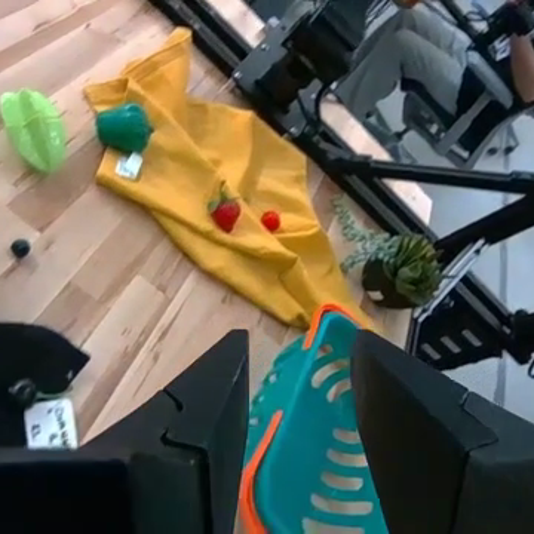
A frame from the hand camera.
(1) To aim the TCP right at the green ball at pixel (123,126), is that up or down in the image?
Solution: Up, toward the green ball at pixel (123,126).
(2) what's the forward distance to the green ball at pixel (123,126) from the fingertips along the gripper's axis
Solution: Around 40.9cm forward.
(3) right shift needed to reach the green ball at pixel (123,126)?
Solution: Nope
